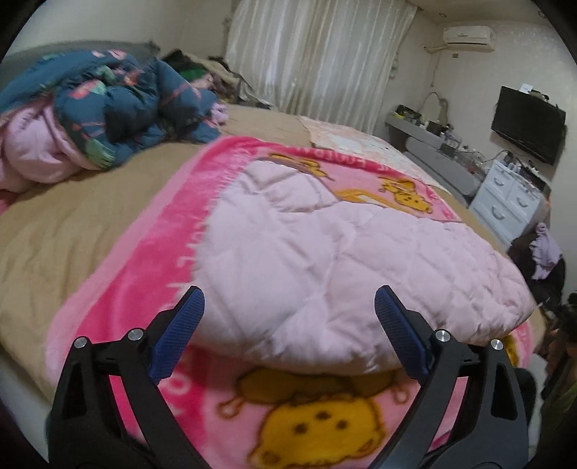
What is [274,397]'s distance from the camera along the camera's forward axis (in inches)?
6.91

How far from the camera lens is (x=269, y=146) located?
73.1cm

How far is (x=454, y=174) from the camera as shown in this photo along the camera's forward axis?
1.513 meters

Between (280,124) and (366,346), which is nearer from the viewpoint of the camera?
(366,346)

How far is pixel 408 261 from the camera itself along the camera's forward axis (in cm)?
22.7

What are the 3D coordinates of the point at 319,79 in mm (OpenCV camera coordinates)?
(381, -1827, 2233)

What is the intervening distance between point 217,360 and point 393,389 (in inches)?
8.19

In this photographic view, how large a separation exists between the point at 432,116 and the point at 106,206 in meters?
3.254

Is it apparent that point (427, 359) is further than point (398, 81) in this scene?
No

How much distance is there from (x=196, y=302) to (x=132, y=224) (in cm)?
34.4

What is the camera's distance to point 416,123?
2.343 meters

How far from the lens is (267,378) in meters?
0.192

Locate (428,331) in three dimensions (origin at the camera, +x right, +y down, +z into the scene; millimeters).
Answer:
(56, 41, 69)

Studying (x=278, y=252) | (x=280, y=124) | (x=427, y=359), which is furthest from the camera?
(x=280, y=124)

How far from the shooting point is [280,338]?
0.543 feet

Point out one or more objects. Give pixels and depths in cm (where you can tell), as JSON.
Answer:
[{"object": "pink cartoon blanket", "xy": [143, 259], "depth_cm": 28.0}, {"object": "pale pink quilted jacket", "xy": [324, 259], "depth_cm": 21.8}, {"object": "blue patterned quilt", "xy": [119, 104], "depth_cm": 41.9}, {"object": "wall television", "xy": [528, 125]}]

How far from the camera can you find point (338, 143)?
1104mm

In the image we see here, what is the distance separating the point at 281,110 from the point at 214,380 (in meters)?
2.761
